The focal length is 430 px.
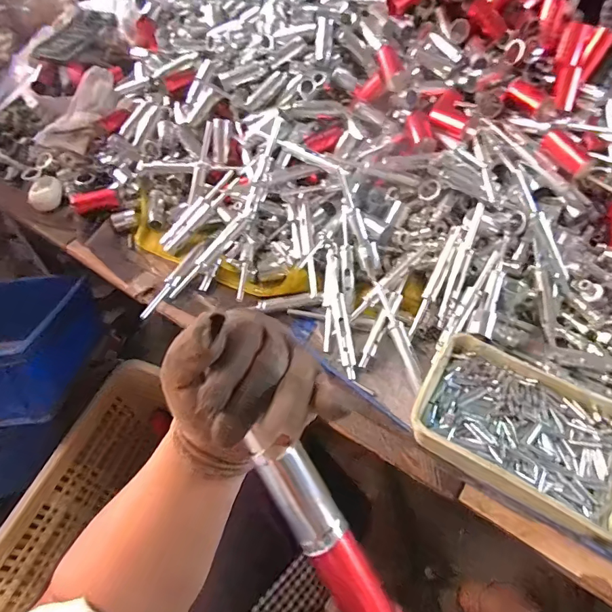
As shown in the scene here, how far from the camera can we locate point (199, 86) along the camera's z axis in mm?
668

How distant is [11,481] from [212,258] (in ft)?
2.337

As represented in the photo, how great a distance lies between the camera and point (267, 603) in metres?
0.498

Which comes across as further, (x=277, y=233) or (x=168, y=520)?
(x=277, y=233)

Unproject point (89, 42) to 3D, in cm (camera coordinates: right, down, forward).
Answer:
(-37.9, -46.2, 76.3)

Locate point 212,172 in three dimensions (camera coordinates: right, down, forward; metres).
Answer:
(-0.145, -0.207, 0.675)

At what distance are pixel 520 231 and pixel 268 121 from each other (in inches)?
14.49

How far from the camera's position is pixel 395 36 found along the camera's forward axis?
2.181ft

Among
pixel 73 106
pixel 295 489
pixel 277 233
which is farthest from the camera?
pixel 73 106

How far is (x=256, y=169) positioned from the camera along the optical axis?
59.8cm

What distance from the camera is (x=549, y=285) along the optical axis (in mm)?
528

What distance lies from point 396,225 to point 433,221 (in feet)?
0.158

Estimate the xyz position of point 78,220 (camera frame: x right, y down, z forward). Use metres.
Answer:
(-0.336, -0.126, 0.642)

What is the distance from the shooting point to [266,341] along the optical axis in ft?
0.808

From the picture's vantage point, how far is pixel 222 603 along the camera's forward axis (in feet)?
2.180

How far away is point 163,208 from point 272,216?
17.2cm

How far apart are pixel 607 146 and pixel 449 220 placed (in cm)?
20.8

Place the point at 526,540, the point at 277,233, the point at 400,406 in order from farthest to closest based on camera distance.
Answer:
1. the point at 277,233
2. the point at 400,406
3. the point at 526,540

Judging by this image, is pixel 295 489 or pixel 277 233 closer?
pixel 295 489

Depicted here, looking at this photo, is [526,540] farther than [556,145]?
No

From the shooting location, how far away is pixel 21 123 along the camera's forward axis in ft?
2.514

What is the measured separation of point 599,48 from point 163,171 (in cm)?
61.7

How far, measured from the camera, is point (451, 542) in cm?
86.1
